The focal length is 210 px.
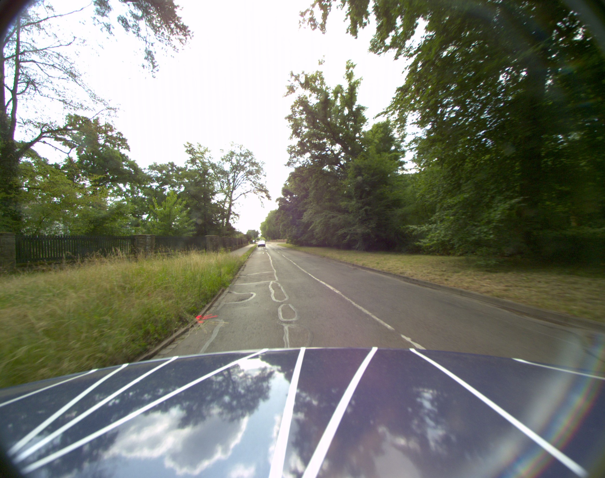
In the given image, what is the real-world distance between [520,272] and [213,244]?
20728 millimetres

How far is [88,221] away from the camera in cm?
1412

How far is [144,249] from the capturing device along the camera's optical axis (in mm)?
14589

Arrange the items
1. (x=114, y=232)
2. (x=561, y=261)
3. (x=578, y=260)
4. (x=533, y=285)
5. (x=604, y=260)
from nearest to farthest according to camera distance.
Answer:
1. (x=533, y=285)
2. (x=604, y=260)
3. (x=578, y=260)
4. (x=561, y=261)
5. (x=114, y=232)

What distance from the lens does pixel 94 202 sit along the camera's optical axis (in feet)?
49.6

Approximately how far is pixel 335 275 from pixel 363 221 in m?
8.10

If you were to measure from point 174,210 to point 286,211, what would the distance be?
19.5 m

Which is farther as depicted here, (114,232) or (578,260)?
(114,232)

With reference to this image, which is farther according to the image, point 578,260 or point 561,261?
point 561,261

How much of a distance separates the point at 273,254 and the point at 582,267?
20.0m

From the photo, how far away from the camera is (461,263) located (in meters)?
10.5

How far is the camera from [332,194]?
79.4 feet

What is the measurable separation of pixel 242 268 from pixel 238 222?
123 feet

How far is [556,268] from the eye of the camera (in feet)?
27.5

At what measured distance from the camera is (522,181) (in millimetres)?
8098

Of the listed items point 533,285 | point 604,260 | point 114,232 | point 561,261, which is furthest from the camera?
point 114,232

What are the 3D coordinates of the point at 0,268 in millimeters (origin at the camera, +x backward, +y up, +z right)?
(-9224, -1173, -13155)

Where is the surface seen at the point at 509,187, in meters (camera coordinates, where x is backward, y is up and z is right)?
(-7.78, 1.97, 7.56)

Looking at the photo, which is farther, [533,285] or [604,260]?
[604,260]

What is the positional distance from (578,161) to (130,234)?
2450 centimetres

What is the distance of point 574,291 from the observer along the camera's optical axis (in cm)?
499

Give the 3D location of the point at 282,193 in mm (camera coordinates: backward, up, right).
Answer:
(-39379, 8784, -3972)

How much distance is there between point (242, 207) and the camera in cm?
5006
